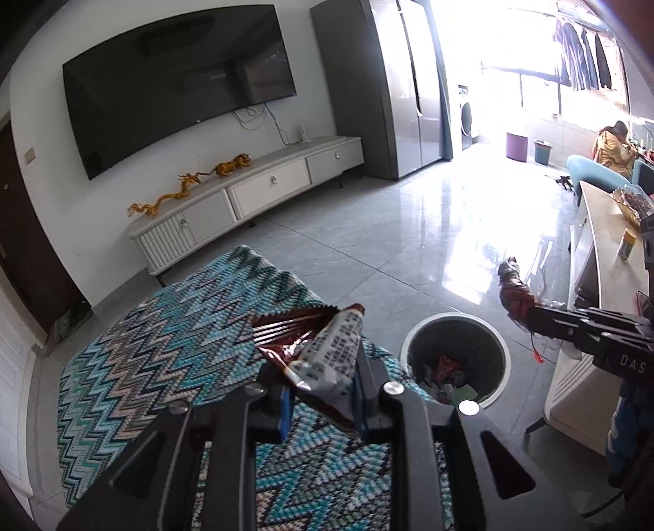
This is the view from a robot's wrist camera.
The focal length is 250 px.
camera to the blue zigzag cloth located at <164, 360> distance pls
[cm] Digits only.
30.8
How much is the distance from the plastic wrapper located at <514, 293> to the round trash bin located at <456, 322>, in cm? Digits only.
43.4
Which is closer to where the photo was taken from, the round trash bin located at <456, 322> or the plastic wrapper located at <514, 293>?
plastic wrapper
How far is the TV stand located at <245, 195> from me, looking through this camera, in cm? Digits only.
145.3
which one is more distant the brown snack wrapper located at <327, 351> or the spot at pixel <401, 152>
spot at pixel <401, 152>
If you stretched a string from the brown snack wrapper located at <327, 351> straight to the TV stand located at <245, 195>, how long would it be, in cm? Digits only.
153.7
